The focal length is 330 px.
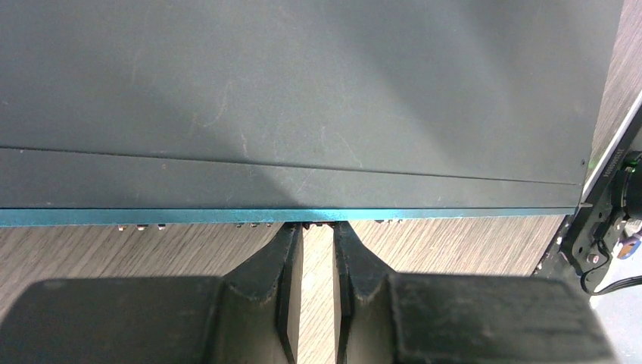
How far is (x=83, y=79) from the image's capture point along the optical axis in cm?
8.5

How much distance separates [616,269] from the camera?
1.156 feet

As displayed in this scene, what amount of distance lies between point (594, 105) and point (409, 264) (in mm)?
154

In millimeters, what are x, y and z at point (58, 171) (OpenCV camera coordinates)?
(-70, -4, 86)

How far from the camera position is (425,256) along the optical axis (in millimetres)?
219

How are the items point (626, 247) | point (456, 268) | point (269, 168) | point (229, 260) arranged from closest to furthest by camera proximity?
point (269, 168)
point (229, 260)
point (456, 268)
point (626, 247)

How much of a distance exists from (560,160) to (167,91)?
0.711ft

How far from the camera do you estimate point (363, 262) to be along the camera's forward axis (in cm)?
8.9

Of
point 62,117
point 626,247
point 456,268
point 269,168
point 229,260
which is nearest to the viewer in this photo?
point 62,117

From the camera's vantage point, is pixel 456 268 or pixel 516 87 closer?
pixel 516 87

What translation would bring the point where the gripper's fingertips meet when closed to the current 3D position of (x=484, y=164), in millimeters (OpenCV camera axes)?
(86, -28, 16)

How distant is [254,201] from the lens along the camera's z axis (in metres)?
0.113

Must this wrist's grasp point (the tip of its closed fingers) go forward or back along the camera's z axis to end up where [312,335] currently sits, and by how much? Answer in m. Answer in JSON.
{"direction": "forward", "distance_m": 0.038}

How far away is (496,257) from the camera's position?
10.13 inches

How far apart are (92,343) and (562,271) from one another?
38.0cm

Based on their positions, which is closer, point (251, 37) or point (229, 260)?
point (251, 37)

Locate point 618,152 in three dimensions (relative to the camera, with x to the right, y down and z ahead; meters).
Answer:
(0.290, -0.031, 0.315)

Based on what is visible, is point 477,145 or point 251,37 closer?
point 251,37

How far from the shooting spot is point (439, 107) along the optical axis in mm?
144

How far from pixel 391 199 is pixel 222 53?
0.086 metres

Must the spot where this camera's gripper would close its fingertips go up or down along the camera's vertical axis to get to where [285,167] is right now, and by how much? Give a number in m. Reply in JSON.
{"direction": "up", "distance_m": 0.024}

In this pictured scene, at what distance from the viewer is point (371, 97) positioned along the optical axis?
12.7 centimetres

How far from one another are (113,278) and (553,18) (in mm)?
221

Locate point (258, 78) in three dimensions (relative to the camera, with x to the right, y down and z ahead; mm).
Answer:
(-20, -34, 106)

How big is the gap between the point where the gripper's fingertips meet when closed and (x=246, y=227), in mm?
35

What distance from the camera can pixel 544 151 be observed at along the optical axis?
0.188m

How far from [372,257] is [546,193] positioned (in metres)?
0.161
